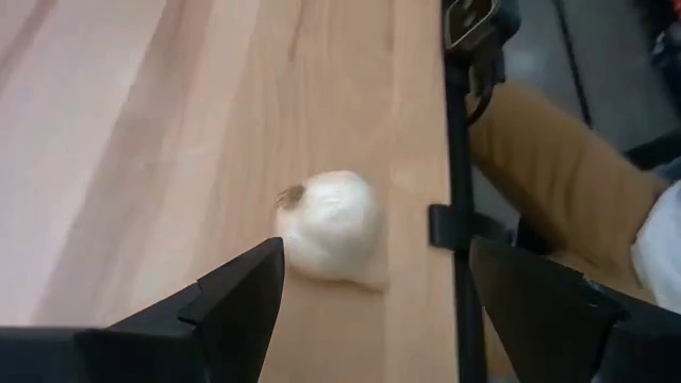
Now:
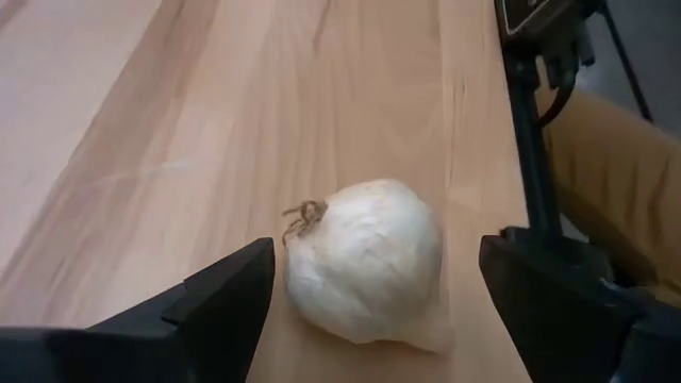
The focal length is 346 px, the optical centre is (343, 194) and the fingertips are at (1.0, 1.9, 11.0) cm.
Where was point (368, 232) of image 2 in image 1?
[333, 207]
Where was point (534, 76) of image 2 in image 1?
[467, 82]
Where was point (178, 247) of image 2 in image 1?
[193, 217]
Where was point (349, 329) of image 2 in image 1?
[319, 270]
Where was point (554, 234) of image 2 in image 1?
[471, 211]
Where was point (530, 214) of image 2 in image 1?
[452, 194]
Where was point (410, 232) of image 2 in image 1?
[359, 207]
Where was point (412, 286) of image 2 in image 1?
[360, 242]
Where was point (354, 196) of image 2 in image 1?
[324, 182]
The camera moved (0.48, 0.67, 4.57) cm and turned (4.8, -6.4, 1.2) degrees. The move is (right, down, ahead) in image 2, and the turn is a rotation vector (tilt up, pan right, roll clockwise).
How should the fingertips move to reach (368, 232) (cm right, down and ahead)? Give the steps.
Match in image 1: (333, 207)
Lens distortion: small
With the camera's turn undone = (333, 207) rotated by (-4.8, 6.4, -1.2) degrees = (372, 236)
Disparity in x = 372 - 368 = 4 px, too small to triangulate
Estimated depth ~ 8.7 cm
Right of the camera = (x - centre x) * depth / focal length = (368 - 343) * 8.7 / 346 = 0.6 cm
Down from the camera = (y - centre y) * depth / focal length = (232 - 194) * 8.7 / 346 = 1.0 cm
From the fingertips = (right, down, depth) - fingertips = (0.6, 1.0, 8.7) - (1.0, 1.9, 11.0) = (-0.4, -0.9, -2.3) cm
If I closed now, would that point be between the fingertips? maybe
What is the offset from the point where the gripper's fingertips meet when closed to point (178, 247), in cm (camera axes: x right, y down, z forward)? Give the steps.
Match in image 1: (193, 217)
Lens distortion: small
With the camera's turn undone = (193, 217) rotated by (-4.8, 6.4, -1.2) degrees = (237, 247)
Disparity in x = 237 - 178 = 59 px
Pixels from centre = 237 - 343 = -106 px
Depth = (focal length * move right - pixels from centre * move ahead) / disparity = (346 * 0.48 - (-106) * 4.57) / 59 = (166.08 - (-484.42)) / 59 = 650.5 / 59 = 11.0 cm
Right of the camera = (x - centre x) * depth / focal length = (178 - 343) * 11.0 / 346 = -5.2 cm
Down from the camera = (y - centre y) * depth / focal length = (247 - 194) * 11.0 / 346 = 1.7 cm
From the fingertips = (right, down, depth) - fingertips = (-5.2, 1.7, 11.0) - (1.0, 1.9, 11.0) = (-6.2, -0.2, 0.0) cm
If I closed now, would that point be between the fingertips? no
